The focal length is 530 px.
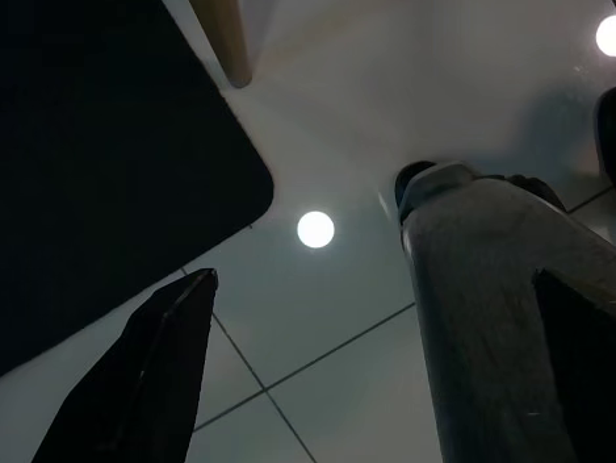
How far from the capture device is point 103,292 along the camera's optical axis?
1.994ft

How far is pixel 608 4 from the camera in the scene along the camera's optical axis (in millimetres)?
541

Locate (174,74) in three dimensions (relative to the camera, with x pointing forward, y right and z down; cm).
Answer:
(55.7, -14.0, -16.5)

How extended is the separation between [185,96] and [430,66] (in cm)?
26.4

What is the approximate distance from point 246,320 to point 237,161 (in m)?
0.188

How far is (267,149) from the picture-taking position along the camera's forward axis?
23.22 inches

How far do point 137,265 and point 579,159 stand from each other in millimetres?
509

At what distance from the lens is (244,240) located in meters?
0.607

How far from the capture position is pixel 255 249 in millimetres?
609

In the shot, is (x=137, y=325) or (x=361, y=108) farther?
(x=361, y=108)

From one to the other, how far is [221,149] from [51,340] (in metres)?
0.298

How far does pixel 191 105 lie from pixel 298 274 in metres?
0.220

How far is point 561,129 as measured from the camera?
1.850 ft

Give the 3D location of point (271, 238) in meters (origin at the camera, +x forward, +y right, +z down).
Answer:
(0.606, -0.041, 0.008)

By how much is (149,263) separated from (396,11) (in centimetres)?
38.7

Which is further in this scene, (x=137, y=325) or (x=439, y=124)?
(x=439, y=124)

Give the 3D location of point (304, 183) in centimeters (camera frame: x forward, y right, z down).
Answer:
(59.5, -0.4, -5.4)

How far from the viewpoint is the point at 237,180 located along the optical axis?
582mm

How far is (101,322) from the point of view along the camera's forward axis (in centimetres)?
61.9

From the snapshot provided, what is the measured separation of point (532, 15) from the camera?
0.545 metres
